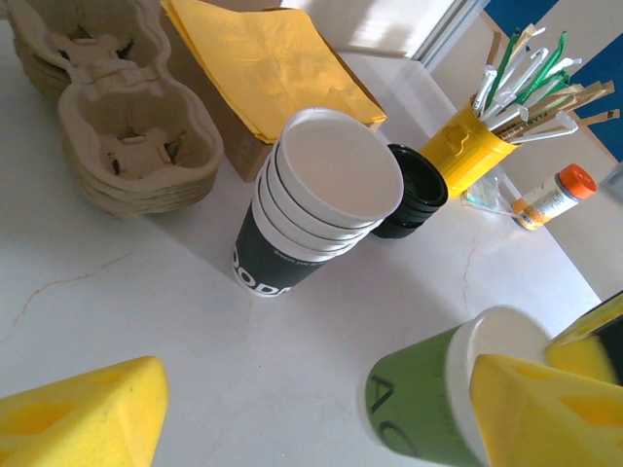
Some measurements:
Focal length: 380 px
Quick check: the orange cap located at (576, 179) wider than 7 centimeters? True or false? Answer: False
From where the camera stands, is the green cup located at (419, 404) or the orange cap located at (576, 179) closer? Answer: I'd say the green cup.
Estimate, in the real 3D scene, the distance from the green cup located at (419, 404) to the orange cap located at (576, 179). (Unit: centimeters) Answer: Best guess: 48.8 centimeters.
